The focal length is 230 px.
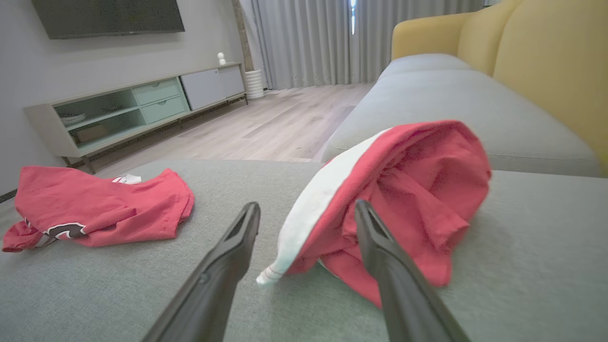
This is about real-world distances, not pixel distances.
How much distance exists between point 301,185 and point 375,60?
340.0 cm

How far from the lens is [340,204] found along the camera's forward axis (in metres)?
0.175

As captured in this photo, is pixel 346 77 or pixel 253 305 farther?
pixel 346 77

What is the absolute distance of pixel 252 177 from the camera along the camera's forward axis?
0.386m

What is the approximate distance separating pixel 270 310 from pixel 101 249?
23.8cm

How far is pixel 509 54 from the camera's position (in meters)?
0.974

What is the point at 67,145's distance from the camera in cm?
146.9

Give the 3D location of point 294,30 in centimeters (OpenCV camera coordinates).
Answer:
(-14.7, -227.4, 329.4)

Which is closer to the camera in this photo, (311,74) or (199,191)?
(199,191)

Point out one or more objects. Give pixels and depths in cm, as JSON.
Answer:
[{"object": "low TV cabinet", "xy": [119, 109], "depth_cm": 183.4}]

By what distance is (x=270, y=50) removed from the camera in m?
3.552

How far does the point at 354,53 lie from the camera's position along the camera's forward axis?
10.371 ft

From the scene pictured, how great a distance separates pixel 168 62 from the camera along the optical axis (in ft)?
7.584

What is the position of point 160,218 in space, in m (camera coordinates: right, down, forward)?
(-0.174, 0.034, 0.281)

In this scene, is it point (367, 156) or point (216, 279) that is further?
point (367, 156)

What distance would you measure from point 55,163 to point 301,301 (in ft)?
7.655

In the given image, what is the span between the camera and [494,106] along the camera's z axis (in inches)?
23.40

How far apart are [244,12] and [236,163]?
3.757 m
